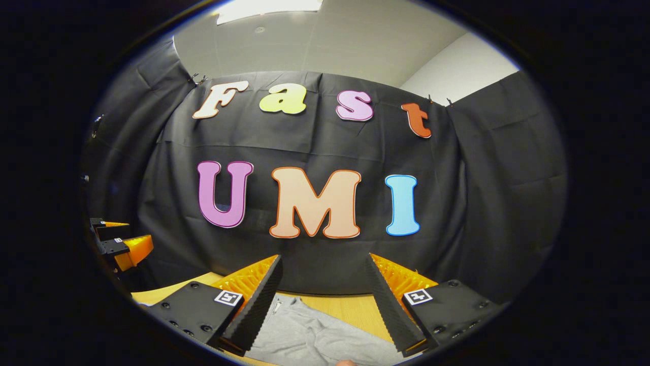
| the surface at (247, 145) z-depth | 53.8cm |
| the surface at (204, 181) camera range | 51.4cm |
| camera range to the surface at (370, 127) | 60.7cm |
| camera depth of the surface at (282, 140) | 55.3cm |
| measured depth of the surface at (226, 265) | 53.8cm |
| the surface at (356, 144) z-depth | 58.9cm |
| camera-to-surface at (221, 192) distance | 53.3cm |
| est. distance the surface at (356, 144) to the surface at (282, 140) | 27.5cm |
